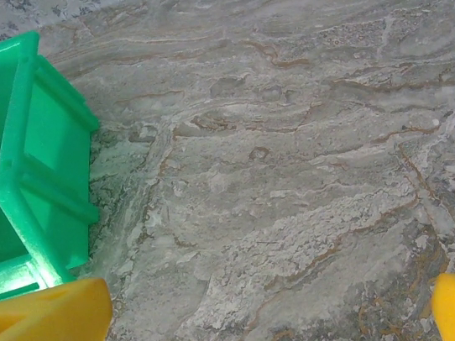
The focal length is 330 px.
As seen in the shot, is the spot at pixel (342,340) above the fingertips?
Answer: No.
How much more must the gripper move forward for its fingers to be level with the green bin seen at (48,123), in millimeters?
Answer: Approx. 147 mm.
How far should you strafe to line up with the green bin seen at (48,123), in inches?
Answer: 6.0 in to the left.
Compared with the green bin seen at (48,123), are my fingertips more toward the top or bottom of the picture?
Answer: Bottom.
